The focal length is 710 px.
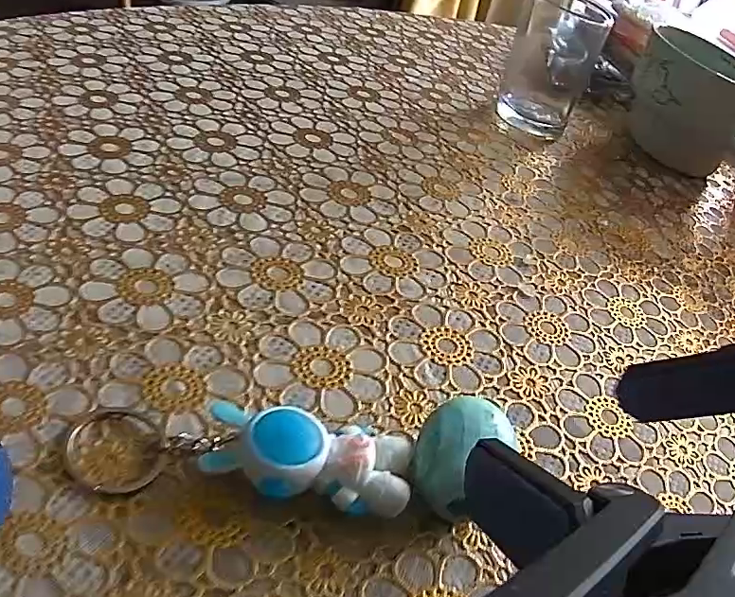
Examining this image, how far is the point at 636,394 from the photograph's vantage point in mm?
193

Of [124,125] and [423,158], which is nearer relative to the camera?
[124,125]

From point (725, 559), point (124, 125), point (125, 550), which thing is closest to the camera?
point (725, 559)

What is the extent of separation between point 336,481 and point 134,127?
0.20 m

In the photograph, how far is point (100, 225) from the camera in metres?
0.25

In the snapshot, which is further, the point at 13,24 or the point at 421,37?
the point at 421,37

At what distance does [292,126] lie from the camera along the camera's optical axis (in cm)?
34.1

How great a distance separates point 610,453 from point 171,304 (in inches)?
6.31

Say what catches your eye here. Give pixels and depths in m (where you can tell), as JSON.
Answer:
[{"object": "drinking glass", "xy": [549, 62]}, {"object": "teal charm", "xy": [459, 436]}, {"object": "metal key ring", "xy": [111, 451]}, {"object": "green mug", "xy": [693, 100], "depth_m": 0.384}]

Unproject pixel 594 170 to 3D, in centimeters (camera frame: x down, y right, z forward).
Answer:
(-7.2, 13.3, 39.2)

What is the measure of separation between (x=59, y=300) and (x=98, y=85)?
15.8 centimetres

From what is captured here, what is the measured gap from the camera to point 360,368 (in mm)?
234

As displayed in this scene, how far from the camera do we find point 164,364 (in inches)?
8.40

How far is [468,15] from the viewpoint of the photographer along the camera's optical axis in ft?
5.51

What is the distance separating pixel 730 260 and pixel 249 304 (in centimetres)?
27.5

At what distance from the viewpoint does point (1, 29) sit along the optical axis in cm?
35.6

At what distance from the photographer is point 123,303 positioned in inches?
8.93

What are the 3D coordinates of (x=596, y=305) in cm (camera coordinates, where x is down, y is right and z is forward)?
(0.3, 9.9, 29.7)
